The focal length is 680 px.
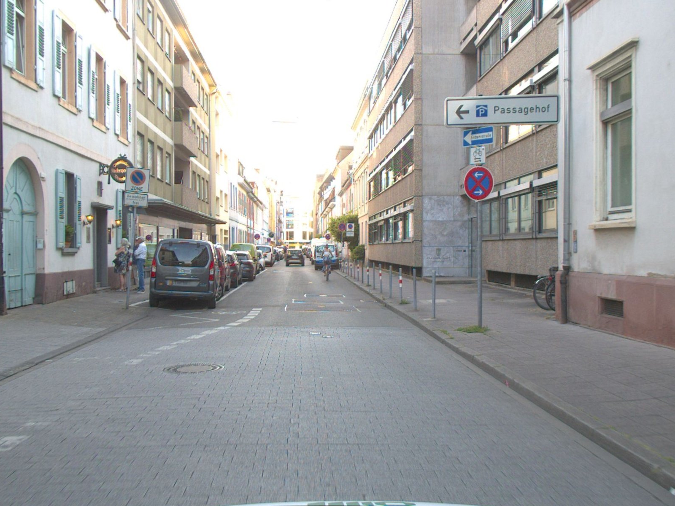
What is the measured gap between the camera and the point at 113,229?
23.0 metres

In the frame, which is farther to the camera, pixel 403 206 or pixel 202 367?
pixel 403 206

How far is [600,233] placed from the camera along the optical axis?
11873 mm

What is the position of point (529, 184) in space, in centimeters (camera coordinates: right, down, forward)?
(589, -200, 2106)

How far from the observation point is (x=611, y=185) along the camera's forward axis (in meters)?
11.8

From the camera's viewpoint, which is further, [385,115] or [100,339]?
[385,115]

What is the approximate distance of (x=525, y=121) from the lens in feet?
39.7

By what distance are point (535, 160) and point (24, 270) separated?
1468cm

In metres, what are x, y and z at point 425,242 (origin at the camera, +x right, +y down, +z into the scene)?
(3.97, -0.45, 30.77)

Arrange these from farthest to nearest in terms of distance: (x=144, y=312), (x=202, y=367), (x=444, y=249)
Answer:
(x=444, y=249), (x=144, y=312), (x=202, y=367)

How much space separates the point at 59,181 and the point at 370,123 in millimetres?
34413

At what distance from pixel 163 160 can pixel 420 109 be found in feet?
39.6

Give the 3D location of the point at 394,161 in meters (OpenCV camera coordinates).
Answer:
(3.16, -4.80, 37.58)

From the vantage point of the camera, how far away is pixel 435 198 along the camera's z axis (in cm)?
3072

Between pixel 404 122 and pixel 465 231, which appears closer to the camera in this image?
pixel 465 231

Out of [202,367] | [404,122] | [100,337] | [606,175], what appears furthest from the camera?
[404,122]

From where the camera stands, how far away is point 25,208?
1601 centimetres

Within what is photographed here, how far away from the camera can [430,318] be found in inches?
574

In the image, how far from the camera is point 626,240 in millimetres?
10925

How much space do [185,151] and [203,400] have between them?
31083 mm

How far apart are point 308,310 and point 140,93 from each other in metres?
13.9

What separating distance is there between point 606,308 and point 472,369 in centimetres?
393

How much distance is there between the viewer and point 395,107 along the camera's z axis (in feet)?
123
